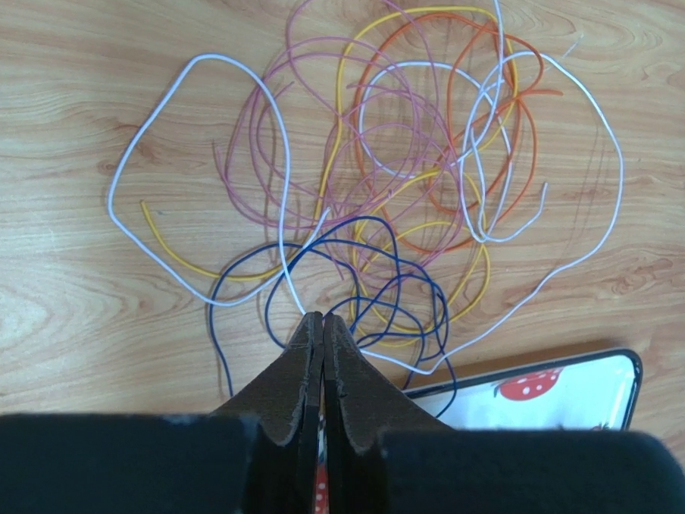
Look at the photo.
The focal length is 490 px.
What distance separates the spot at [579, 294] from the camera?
42.2 cm
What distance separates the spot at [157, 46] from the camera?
23.2 cm
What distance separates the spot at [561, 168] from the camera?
37.3 cm
